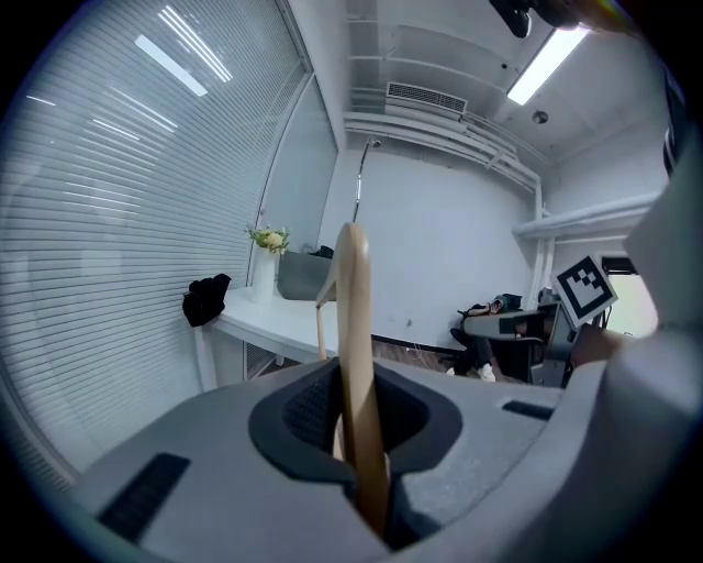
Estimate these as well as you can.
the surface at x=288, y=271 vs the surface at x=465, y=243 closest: the surface at x=288, y=271
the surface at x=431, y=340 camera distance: 2.14 m
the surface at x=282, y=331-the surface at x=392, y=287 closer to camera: the surface at x=282, y=331
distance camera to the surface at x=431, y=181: 2.01 m
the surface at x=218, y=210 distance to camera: 0.57 m
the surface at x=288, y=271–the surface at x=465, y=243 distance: 2.31 m
